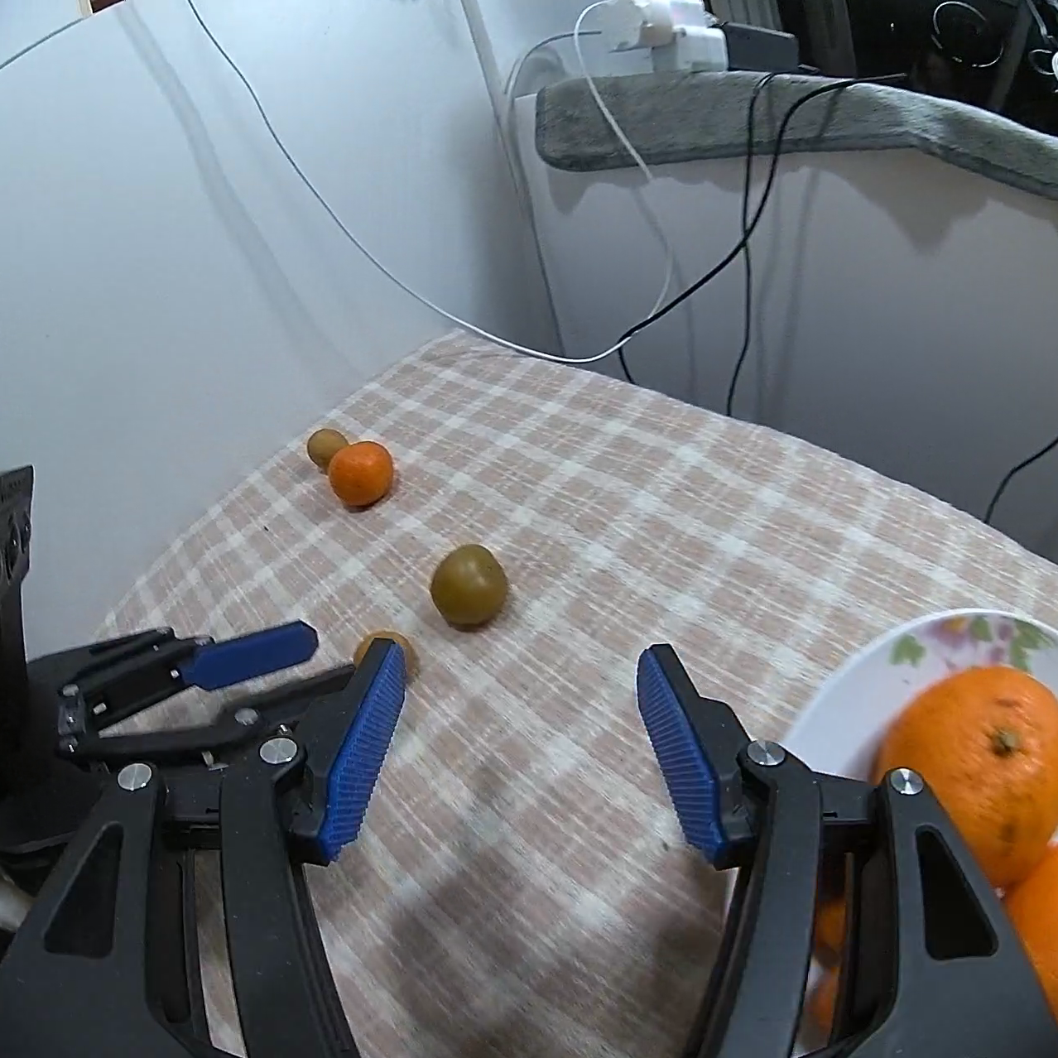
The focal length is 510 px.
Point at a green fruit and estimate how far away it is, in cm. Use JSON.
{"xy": [469, 584], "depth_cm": 20.6}
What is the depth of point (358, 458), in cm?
27.6
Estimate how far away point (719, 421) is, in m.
0.264
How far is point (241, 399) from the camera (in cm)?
32.2
